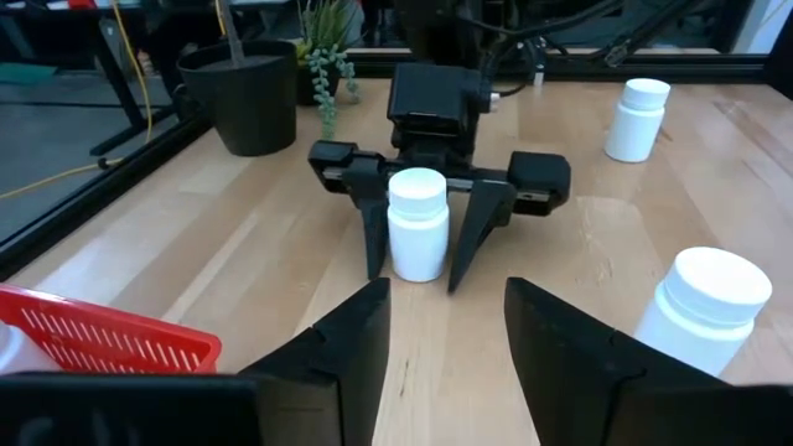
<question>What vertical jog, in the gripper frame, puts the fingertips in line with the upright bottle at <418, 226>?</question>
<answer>Down 2.8cm.</answer>
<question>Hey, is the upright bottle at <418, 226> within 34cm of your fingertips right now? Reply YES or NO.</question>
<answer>YES.</answer>
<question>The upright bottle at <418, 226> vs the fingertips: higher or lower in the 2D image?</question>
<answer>Higher.</answer>
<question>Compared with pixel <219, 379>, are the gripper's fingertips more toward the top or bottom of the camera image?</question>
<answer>Top.</answer>
